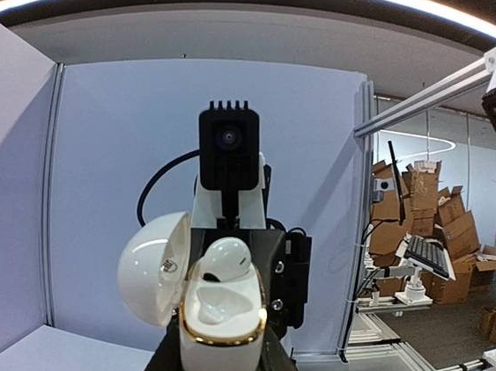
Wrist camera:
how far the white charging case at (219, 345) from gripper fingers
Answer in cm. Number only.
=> 3.2
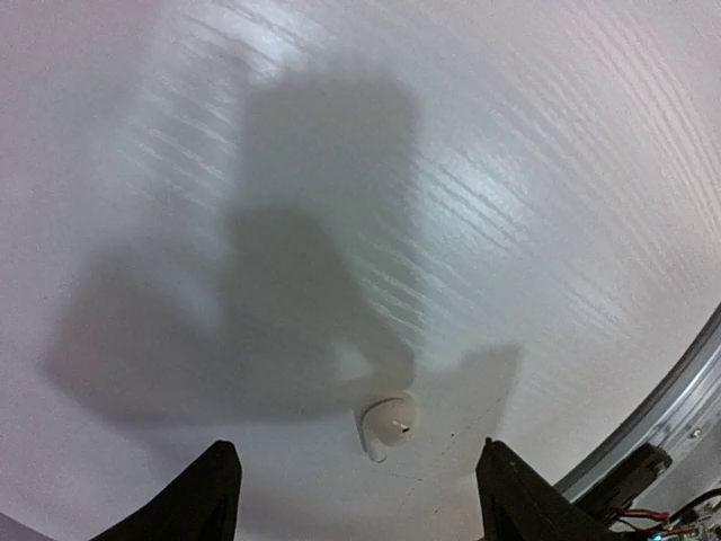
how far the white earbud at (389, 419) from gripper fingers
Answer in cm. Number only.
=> 2.5
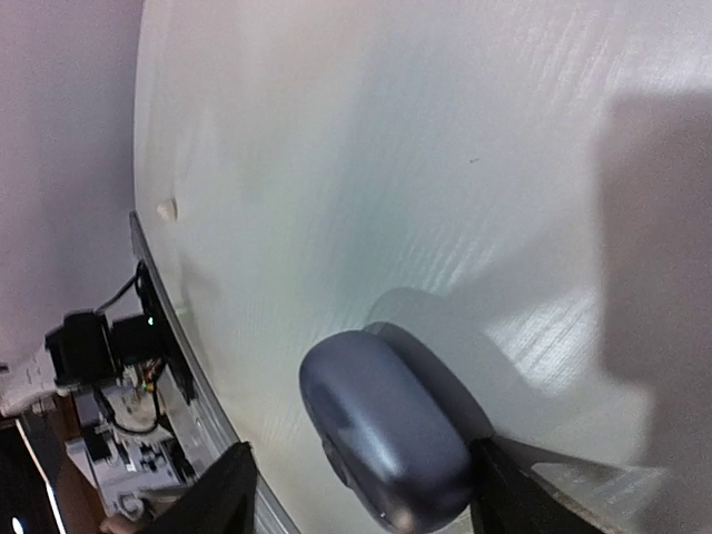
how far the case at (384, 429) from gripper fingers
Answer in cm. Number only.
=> 2.1
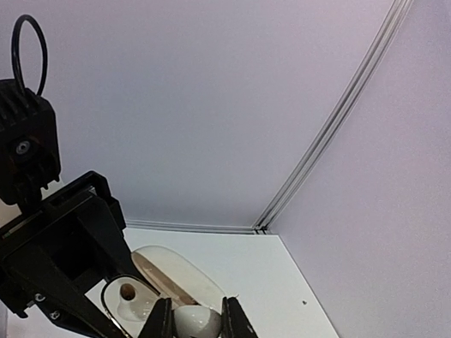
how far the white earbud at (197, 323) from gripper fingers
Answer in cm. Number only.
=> 1.3
